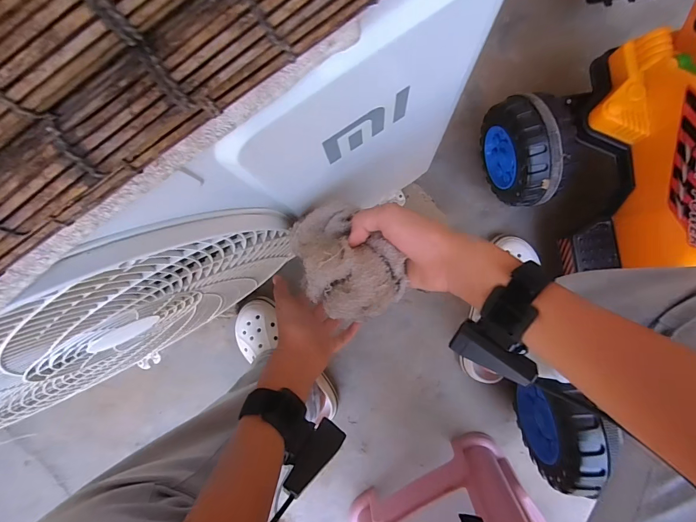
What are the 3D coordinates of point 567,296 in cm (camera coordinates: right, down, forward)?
(15.8, 2.6, 25.3)

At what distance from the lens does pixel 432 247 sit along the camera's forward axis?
0.292 m

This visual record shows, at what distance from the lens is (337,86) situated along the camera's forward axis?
221 mm

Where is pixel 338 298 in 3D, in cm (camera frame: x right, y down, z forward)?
(-0.8, 3.4, 32.6)

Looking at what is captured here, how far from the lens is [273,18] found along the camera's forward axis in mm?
128

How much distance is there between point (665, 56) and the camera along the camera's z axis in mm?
490

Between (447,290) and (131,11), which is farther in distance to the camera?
(447,290)

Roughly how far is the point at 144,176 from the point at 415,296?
0.600 metres

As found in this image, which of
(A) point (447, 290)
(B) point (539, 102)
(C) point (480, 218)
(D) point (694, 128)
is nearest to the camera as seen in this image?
(A) point (447, 290)

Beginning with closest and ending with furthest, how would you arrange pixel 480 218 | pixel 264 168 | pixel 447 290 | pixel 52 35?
pixel 52 35
pixel 264 168
pixel 447 290
pixel 480 218

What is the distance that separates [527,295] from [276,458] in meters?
0.253

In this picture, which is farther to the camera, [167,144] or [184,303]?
[184,303]

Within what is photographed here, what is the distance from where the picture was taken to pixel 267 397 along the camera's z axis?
0.330m

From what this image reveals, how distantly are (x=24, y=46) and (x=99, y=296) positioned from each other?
0.772ft

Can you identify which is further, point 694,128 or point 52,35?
point 694,128

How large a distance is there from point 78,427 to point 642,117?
1254 millimetres

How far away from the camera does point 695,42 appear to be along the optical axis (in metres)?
0.480

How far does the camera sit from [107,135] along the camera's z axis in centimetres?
13.0

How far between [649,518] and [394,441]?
53.8 cm

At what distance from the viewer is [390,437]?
29.74 inches

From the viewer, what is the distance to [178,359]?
0.801 metres

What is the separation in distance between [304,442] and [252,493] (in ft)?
0.202

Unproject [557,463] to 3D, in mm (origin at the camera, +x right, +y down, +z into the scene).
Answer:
(325, 314, 545)
